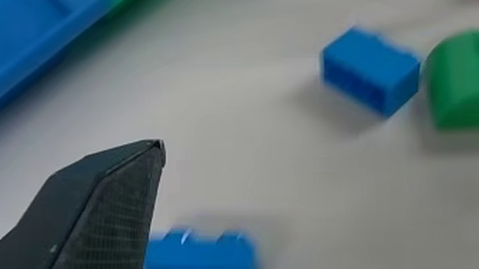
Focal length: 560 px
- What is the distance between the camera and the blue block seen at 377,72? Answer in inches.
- 7.7 in
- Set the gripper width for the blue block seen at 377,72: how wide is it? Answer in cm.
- 2.4 cm
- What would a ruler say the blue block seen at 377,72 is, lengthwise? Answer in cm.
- 3.6 cm
